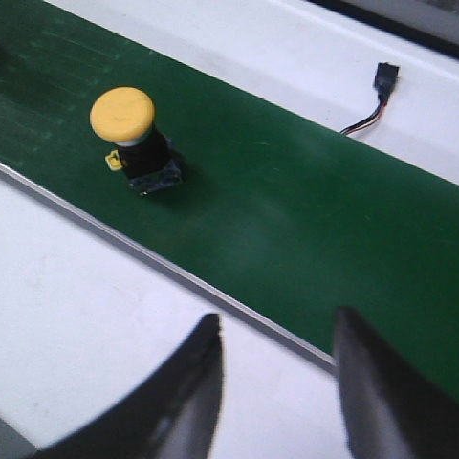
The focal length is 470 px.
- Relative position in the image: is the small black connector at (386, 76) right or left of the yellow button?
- right
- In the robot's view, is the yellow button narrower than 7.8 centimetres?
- yep
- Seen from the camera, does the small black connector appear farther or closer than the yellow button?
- farther
